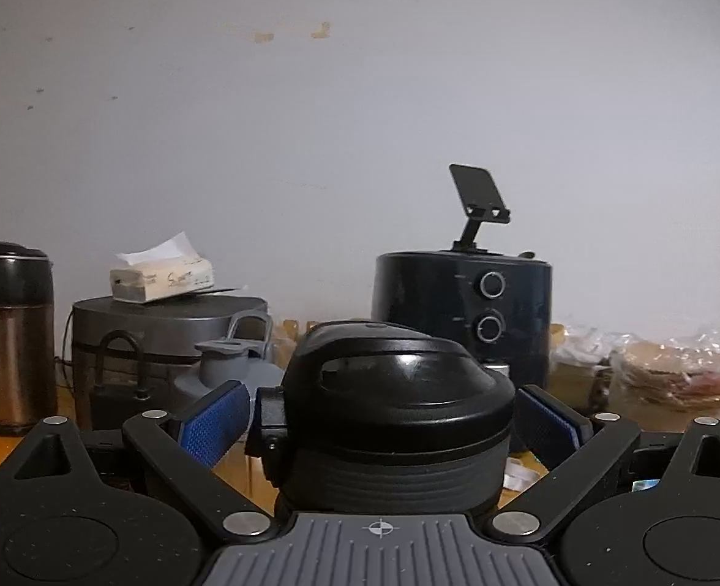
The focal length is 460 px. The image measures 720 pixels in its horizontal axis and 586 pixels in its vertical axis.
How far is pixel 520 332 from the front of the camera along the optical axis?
59.0 cm

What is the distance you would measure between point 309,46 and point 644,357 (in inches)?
37.74

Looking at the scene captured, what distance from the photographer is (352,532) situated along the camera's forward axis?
62mm

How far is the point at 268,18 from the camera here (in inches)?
37.66

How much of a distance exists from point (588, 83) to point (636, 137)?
20.3cm

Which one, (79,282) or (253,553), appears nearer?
(253,553)

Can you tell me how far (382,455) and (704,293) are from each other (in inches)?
55.84

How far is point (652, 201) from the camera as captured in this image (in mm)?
1053

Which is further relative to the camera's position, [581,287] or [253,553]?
[581,287]

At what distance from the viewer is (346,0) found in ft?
3.174

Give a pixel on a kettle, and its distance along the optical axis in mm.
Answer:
[9,336], 491 mm

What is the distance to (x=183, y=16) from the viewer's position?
3.076ft

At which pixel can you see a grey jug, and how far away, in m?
(223, 366), 0.284 m

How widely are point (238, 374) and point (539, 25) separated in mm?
1190

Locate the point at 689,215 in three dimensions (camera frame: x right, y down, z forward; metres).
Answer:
(0.960, -0.223, 1.065)

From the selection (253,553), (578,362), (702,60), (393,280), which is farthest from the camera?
(702,60)

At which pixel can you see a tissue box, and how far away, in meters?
[162,274], 0.537 meters

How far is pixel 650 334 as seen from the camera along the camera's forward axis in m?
1.073

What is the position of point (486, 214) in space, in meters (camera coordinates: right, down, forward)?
(0.170, -0.105, 0.593)

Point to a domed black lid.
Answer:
(395, 422)

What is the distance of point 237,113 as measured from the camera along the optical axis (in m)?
0.967

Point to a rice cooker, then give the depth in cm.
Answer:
(162, 330), 46.1 cm
